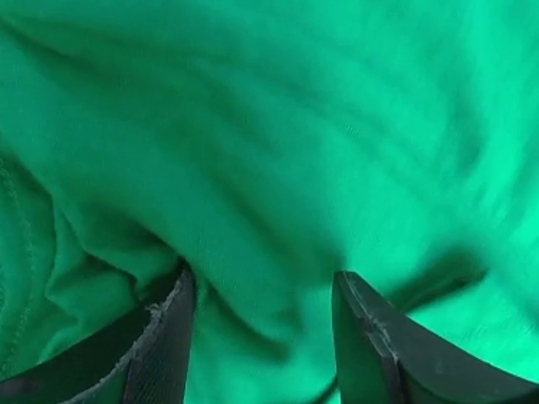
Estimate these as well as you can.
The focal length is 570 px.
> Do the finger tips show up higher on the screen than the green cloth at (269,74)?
no
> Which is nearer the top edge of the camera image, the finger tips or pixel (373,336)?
the finger tips
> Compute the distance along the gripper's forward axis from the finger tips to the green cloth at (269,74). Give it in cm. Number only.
3.1
